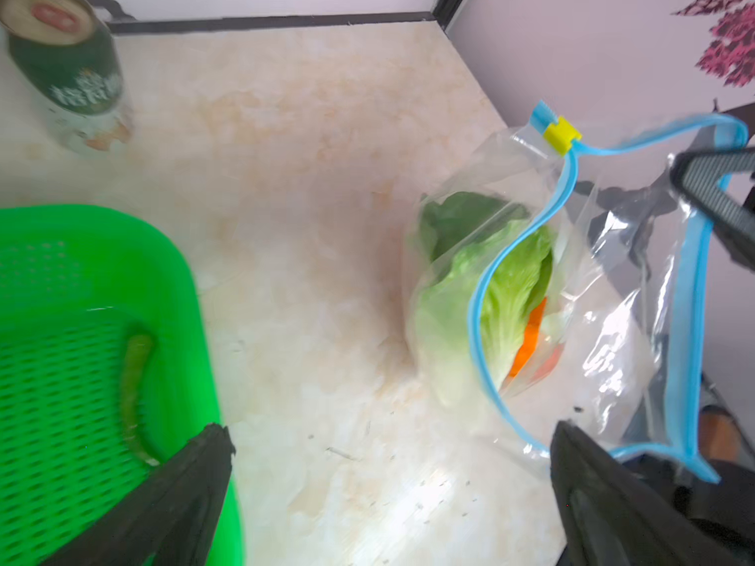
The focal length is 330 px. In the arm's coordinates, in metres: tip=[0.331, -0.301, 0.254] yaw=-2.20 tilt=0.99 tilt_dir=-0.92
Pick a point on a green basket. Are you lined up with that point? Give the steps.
Green basket: pixel (31, 288)
Where the gripper would land, going straight down: (274, 437)
Gap right in the image ≈ -0.179 m
Gap up in the image ≈ 0.088 m
Image right, in the arm's axes = (cos(yaw), sin(yaw)) = (cos(-2.20), sin(-2.20)) = (-0.589, -0.808)
Image up, in the arm's axes = (-sin(yaw), cos(yaw)) = (0.808, -0.589)
Move = gap right * image right + gap up * image up = -0.179 * (-0.589, -0.808) + 0.088 * (0.808, -0.589) = (0.177, 0.093) m
Target = tip + move = (0.331, -0.301) + (0.177, 0.093) = (0.508, -0.208) m
Length of the move = sqrt(0.177^2 + 0.093^2) = 0.200 m
Lined up (within 0.02 m)? 0.200 >= 0.02, so no
